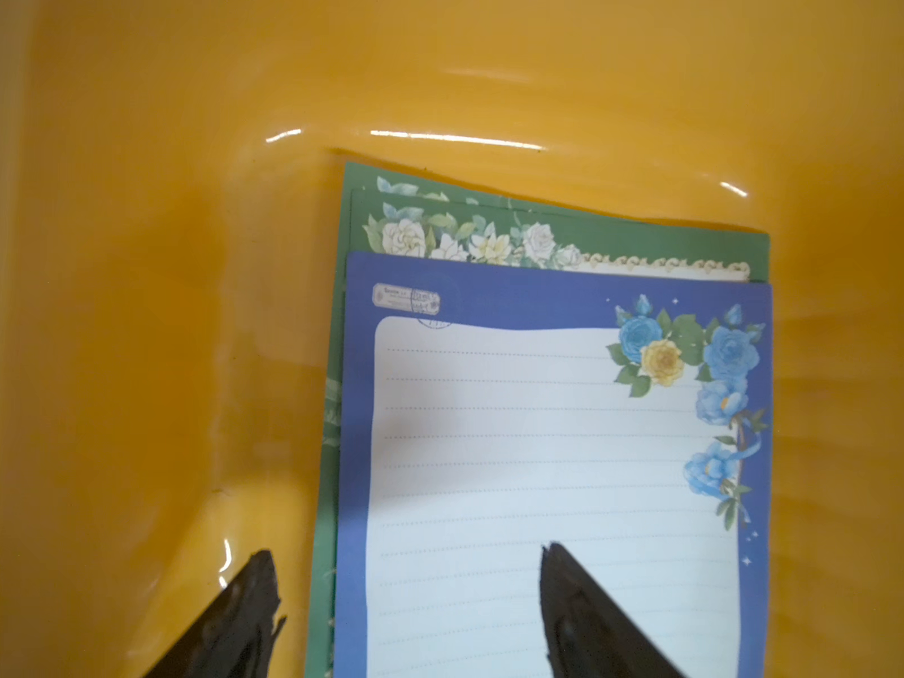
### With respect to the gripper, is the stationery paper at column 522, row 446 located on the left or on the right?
right

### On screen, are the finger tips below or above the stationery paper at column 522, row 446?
below

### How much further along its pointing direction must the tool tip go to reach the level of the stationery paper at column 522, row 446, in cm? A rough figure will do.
about 5cm

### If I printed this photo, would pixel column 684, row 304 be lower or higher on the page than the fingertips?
higher

